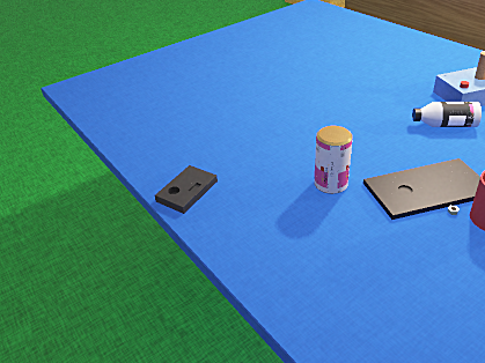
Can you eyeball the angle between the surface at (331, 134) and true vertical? Approximately 90 degrees
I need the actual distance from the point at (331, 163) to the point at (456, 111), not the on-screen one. Approximately 0.37 metres
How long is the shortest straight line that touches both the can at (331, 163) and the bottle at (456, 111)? Approximately 0.25 metres
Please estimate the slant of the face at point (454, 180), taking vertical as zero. Approximately 90 degrees
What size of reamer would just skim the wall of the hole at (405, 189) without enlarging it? Approximately 0.03 metres
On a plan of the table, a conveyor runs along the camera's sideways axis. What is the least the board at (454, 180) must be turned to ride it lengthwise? Approximately 16 degrees
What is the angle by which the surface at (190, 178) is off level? Approximately 1 degree
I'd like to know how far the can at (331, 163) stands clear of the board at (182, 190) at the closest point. Approximately 0.20 metres
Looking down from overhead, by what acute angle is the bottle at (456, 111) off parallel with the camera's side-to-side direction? Approximately 4 degrees
